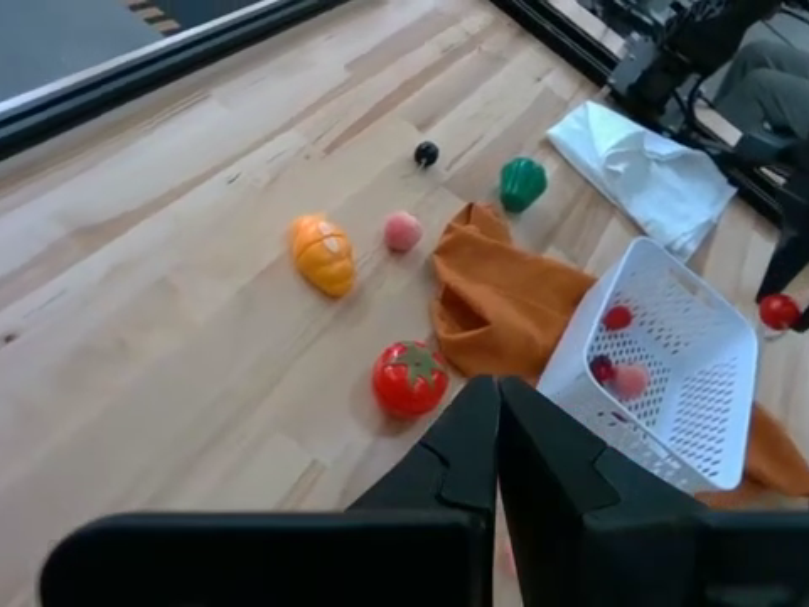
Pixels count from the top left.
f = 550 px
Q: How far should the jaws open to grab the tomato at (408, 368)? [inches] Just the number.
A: 2.0
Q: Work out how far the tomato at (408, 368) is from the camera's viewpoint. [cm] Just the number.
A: 37.8
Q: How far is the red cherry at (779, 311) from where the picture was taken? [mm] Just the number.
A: 356
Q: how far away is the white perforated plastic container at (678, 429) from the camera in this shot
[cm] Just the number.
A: 48.8
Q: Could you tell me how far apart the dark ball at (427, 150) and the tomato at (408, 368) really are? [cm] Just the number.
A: 25.8
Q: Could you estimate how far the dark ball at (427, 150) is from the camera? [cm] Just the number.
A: 54.4
